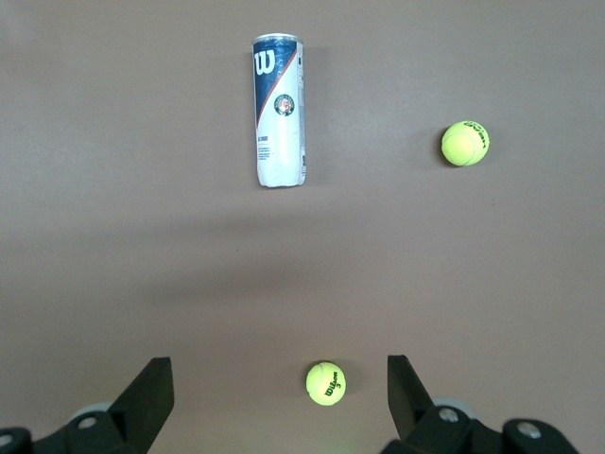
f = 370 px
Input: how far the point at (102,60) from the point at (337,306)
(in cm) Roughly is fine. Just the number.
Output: 56
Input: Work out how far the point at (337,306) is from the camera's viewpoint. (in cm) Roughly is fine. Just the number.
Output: 64
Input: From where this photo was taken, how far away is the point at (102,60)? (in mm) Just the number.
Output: 578
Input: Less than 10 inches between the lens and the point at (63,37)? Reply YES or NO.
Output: NO.
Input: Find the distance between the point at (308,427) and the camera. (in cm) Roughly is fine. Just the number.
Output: 69
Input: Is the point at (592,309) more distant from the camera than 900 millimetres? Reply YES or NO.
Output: NO.
